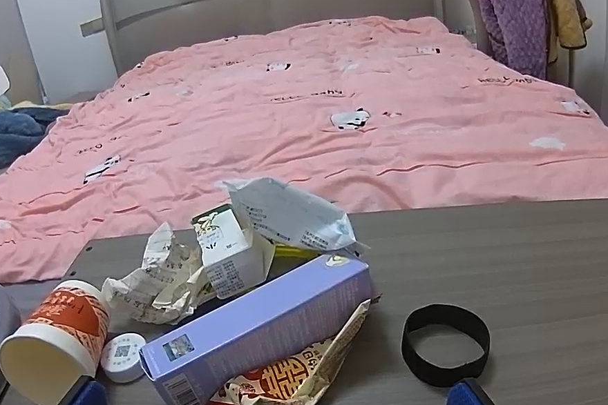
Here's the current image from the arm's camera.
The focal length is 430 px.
Input: With pixel columns counted from the left edge, is the red-and-white paper cup at (63, 339)'s column minus the centre column negative or positive?
Output: negative
Input: Splitting the image down the middle, would the left piece hold more or less of the red-and-white paper cup at (63, 339) than the right piece?
Output: more
Input: To switch this shot from landscape to portrait, suppose you rotate it a quarter turn to the right, clockwise. Would the plastic wrapper at (298, 214) then sit below or above the small white lid at (124, 357)?
Output: below
